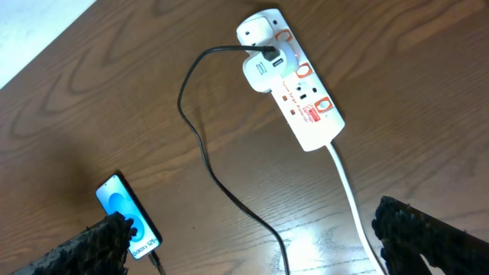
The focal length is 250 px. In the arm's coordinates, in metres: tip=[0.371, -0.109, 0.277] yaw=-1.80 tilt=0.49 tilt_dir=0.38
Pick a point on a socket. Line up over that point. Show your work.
Socket: pixel (294, 84)
Going straight down, the gripper lands at: (299, 153)
Error right in the image ≈ -0.005 m
Error up in the image ≈ 0.097 m
Image right, in the arm's axes = (cos(yaw), sin(yaw)) = (cos(-1.80), sin(-1.80)) = (-0.227, -0.974)
Image up, in the arm's axes = (-sin(yaw), cos(yaw)) = (0.974, -0.227)
Move = error right × image right + error up × image up = -0.005 × (-0.227, -0.974) + 0.097 × (0.974, -0.227) = (0.096, -0.017) m
Goal = tip + move = (0.371, -0.109) + (0.096, -0.017) = (0.467, -0.126) m
Length of the move = √(0.096² + (-0.017)²) = 0.097 m
Already lined up (within 0.02 m)? 0.097 ≥ 0.02, so no
